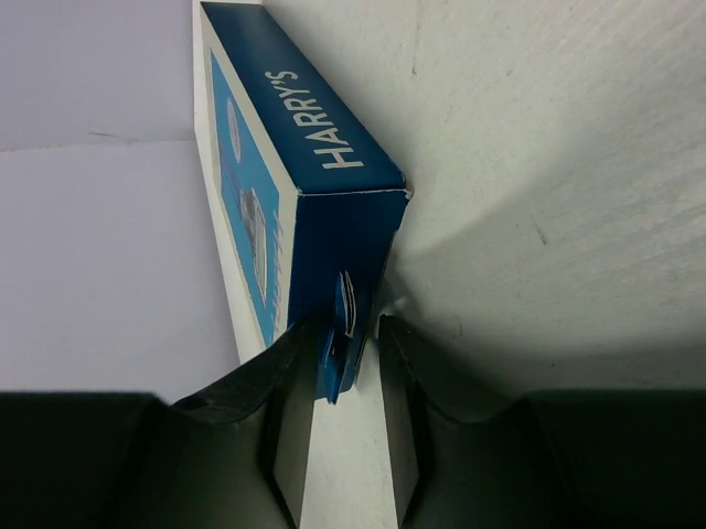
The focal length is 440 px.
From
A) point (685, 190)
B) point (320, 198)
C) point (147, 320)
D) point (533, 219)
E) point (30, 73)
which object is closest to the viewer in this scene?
point (685, 190)

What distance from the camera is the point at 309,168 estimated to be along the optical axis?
12.2 centimetres

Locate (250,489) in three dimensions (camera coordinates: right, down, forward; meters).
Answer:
(-0.015, 0.033, 0.063)

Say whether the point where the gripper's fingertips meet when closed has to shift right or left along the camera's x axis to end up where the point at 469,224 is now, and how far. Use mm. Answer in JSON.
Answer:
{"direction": "right", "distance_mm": 32}

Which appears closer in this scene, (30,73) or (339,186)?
(339,186)

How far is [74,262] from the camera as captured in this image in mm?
756

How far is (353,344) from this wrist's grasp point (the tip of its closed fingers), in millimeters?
20

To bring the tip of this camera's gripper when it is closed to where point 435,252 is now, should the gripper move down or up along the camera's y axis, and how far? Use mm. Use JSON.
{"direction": "up", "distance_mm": 22}

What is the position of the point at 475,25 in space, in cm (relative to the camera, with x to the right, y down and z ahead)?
(2.7, -5.1, 9.2)

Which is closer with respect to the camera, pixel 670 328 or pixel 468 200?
pixel 670 328

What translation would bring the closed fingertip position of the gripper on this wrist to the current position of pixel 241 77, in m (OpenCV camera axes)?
(-0.039, -0.090, 0.016)

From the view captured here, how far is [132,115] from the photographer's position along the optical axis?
2.502 feet

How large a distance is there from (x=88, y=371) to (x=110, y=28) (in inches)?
20.92

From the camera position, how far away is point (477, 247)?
105mm

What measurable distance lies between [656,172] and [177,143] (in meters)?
0.930

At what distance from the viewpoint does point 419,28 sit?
0.111 m

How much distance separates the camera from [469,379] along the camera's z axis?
0.087 m

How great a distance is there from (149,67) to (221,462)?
753 millimetres

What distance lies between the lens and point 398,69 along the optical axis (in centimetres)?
12.4

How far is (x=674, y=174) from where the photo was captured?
6.1 centimetres

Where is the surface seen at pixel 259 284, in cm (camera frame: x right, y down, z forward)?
(-4.1, 1.0, 19.7)

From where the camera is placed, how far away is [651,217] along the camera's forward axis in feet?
0.213

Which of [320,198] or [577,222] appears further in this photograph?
[320,198]

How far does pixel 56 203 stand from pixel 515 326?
0.887 meters

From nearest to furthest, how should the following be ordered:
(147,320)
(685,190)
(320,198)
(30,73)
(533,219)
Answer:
1. (685,190)
2. (533,219)
3. (320,198)
4. (30,73)
5. (147,320)

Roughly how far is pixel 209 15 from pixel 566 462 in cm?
24.8

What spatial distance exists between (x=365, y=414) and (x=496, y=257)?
12.7cm
